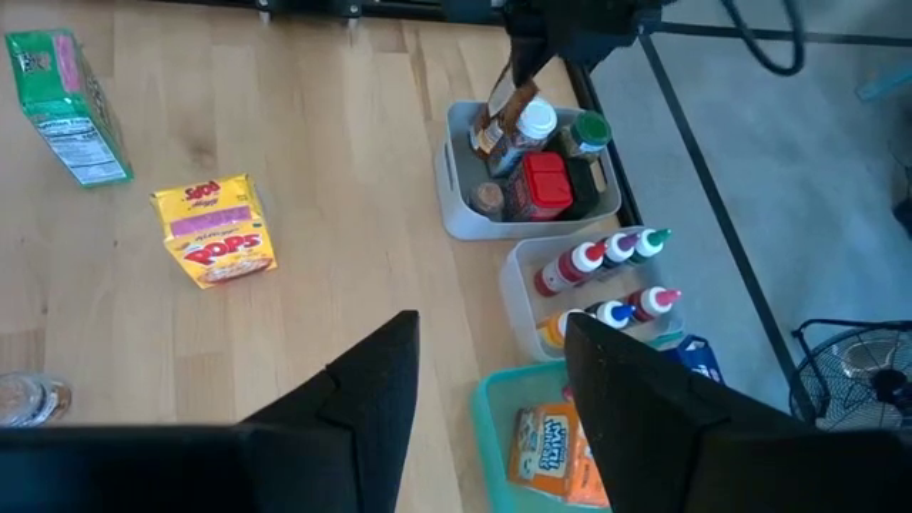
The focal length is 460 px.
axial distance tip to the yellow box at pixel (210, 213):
23.3 centimetres
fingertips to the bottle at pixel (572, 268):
38.2 centimetres
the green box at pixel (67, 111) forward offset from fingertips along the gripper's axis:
26.3 centimetres
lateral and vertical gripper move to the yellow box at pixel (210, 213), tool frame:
left 19.1 centimetres, then down 3.6 centimetres
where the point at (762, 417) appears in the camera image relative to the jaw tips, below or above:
below
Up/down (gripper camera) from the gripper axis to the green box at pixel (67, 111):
up
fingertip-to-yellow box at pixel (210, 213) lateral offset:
left 19.1 centimetres
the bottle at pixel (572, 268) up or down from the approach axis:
down
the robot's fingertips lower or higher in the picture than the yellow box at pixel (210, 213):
lower
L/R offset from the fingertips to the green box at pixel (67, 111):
left 30.2 centimetres
